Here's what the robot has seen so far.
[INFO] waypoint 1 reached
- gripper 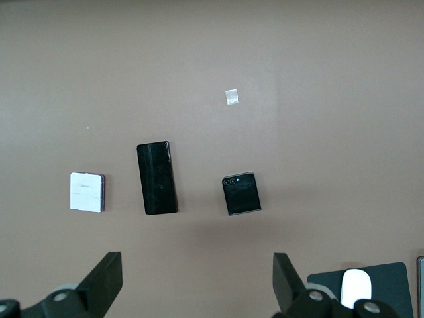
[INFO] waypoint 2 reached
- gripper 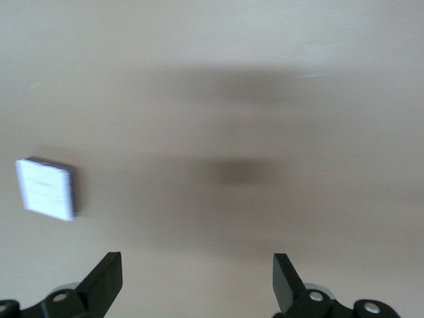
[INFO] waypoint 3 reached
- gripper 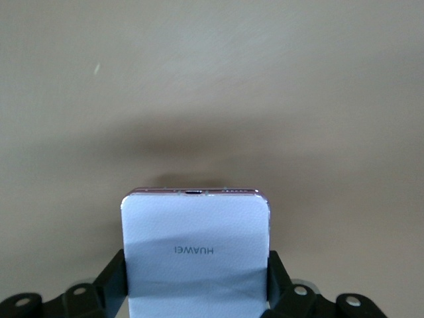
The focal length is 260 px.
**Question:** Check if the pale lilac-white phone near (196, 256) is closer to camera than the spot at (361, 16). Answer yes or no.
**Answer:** Yes

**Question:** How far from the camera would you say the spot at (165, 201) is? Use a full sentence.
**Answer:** The depth of the spot at (165, 201) is 4.8 inches.

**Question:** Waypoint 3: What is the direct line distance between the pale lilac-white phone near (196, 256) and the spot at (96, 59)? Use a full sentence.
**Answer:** As the crow flies, the pale lilac-white phone near (196, 256) to the spot at (96, 59) is 5.6 inches.

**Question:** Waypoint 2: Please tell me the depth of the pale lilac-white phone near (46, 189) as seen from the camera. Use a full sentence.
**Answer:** Relative to the camera, the pale lilac-white phone near (46, 189) sits at a depth of 14.2 inches.

